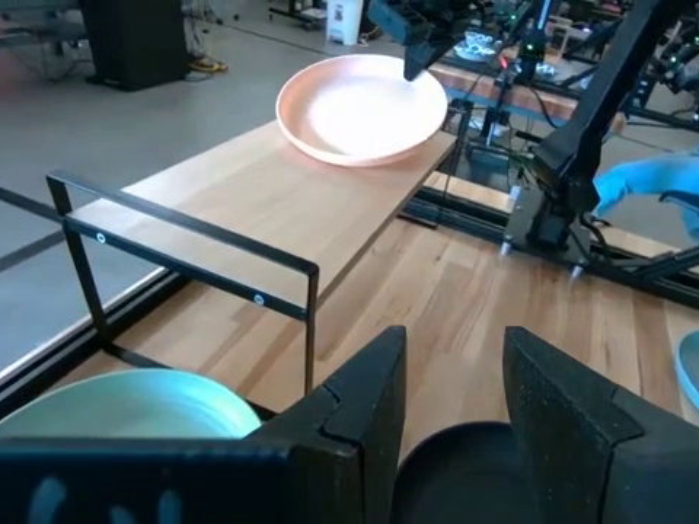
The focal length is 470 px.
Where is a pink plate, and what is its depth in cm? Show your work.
Pixel: (358, 115)
Opposite edges: (277, 110), (446, 110)
Apparent size = 446 - 277 = 169 px
Real size ~ 18.9 cm
Distance from the camera = focal length * real size / apparent size = 470 * 18.9 / 169 = 52.6 cm
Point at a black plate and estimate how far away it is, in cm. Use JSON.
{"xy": [462, 482], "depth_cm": 37.8}
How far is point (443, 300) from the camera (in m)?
0.578
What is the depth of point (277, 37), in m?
5.262
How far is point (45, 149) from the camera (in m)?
2.460
